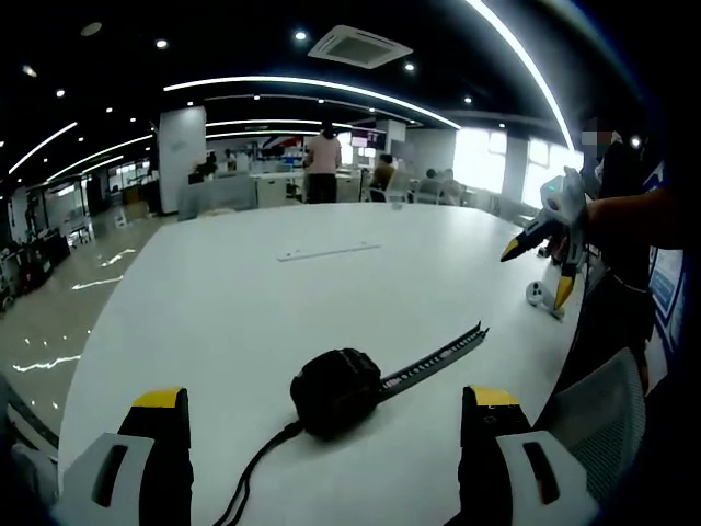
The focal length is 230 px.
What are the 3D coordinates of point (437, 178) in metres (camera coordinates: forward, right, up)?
(3.635, 1.810, 1.805)

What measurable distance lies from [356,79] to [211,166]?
321.4 cm

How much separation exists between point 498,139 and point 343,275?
5.924 meters

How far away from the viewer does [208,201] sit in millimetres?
1033

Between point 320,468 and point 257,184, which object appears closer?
point 320,468

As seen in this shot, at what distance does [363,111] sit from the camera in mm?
5332

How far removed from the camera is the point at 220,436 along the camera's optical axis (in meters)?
0.181

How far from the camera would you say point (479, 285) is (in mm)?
498

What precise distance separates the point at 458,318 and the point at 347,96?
596.5cm

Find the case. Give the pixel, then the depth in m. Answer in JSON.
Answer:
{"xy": [338, 390], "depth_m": 0.174}

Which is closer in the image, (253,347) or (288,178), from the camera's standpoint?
(253,347)

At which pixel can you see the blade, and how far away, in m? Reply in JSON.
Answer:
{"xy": [438, 355], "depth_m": 0.290}

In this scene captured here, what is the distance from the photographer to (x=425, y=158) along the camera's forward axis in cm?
594.7

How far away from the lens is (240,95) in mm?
3640

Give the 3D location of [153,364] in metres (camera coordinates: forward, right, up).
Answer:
(0.243, -0.262, -0.123)

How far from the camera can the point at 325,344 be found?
0.320m

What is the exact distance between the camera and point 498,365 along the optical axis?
0.909 feet

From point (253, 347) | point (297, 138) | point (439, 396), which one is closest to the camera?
point (439, 396)

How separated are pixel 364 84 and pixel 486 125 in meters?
3.115
